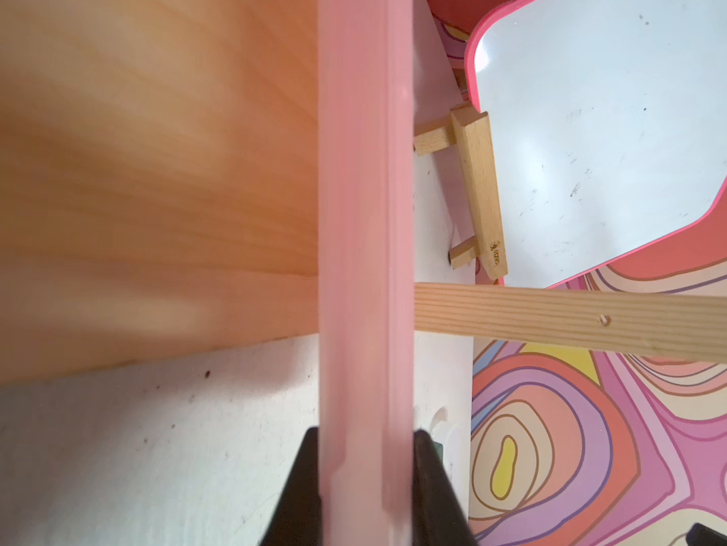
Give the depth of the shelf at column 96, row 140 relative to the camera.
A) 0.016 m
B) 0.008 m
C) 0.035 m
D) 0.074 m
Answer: D)
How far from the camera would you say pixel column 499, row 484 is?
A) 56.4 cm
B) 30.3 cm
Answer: A)
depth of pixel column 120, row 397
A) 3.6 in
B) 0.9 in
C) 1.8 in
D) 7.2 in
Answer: A)
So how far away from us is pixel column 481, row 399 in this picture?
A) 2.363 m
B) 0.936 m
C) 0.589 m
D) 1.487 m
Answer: C)
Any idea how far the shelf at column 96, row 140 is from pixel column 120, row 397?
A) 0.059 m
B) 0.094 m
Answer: A)
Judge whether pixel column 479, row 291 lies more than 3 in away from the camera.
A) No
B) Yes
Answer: B)
